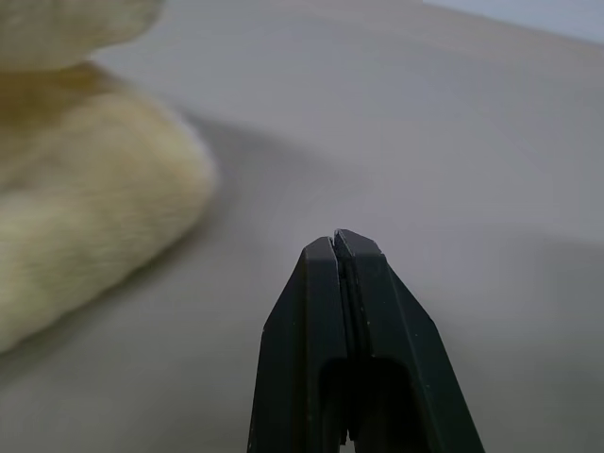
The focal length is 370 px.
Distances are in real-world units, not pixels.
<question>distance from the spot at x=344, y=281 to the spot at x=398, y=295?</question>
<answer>0.4 inches</answer>
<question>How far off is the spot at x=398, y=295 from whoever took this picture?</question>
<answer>2.7 inches</answer>
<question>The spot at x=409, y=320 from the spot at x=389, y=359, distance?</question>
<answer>0.4 inches</answer>
